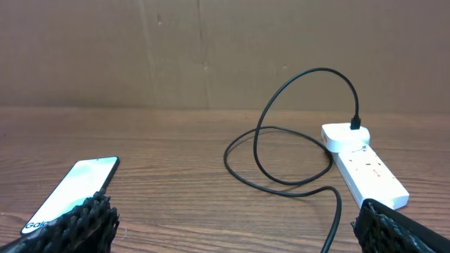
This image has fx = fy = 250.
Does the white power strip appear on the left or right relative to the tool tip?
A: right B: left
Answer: A
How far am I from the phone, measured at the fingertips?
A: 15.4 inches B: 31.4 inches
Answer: A
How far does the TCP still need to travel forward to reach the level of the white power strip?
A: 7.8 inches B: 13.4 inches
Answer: A
